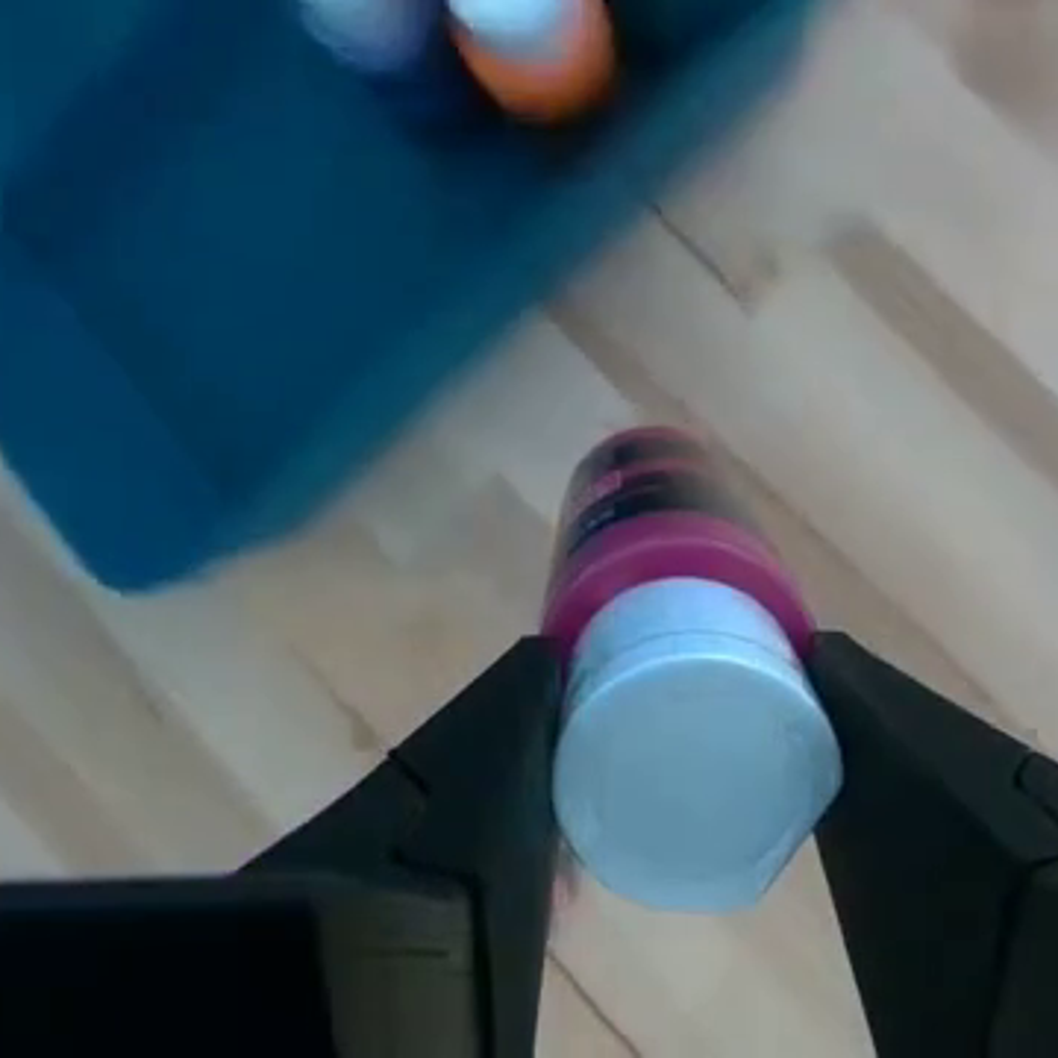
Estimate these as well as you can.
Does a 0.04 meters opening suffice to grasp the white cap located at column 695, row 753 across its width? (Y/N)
Y.
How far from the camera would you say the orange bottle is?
By my estimate, the orange bottle is 0.219 meters from the camera.
